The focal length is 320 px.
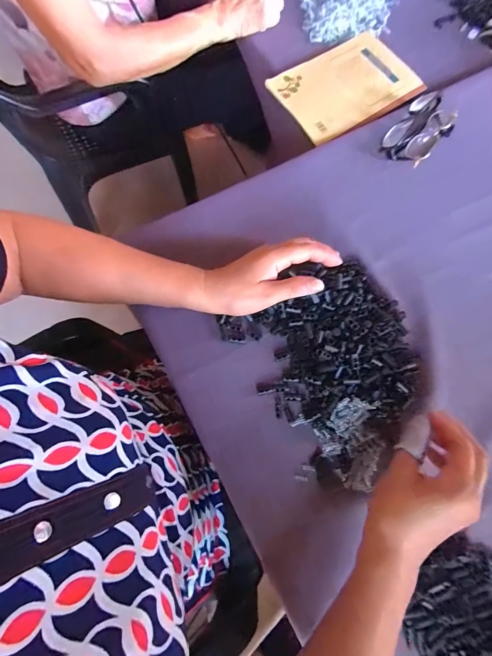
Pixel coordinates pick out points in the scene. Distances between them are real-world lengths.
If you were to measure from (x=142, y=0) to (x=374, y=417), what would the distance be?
774 mm

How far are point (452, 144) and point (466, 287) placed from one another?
21.8 cm

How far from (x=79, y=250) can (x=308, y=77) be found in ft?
1.49

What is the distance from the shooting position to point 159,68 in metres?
0.51

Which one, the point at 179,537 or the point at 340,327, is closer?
the point at 179,537

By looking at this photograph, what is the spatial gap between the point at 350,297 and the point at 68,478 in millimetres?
325

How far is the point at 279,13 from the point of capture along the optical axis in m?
0.55

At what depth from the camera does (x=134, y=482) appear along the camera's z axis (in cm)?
24.1

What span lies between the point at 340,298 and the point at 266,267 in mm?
111

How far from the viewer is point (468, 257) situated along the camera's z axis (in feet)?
1.44

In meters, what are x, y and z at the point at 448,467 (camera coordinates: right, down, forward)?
(0.171, 0.118, 0.273)

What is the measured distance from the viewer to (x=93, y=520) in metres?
0.21

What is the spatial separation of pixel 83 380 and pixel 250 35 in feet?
2.07

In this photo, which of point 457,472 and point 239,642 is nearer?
point 457,472

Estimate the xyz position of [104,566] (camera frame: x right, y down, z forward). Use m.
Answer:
(-0.088, 0.148, 0.200)

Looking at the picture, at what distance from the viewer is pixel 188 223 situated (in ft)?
1.44

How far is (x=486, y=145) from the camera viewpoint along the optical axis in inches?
18.45

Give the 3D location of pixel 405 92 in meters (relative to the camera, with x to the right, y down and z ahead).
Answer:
(0.253, -0.374, 0.512)

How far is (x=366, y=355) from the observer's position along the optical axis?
1.181ft

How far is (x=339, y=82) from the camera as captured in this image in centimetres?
50.3

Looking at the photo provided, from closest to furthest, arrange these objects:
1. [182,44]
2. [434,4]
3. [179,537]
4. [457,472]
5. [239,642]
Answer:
[457,472], [179,537], [239,642], [182,44], [434,4]

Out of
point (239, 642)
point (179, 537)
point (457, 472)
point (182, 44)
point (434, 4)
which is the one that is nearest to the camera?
point (457, 472)
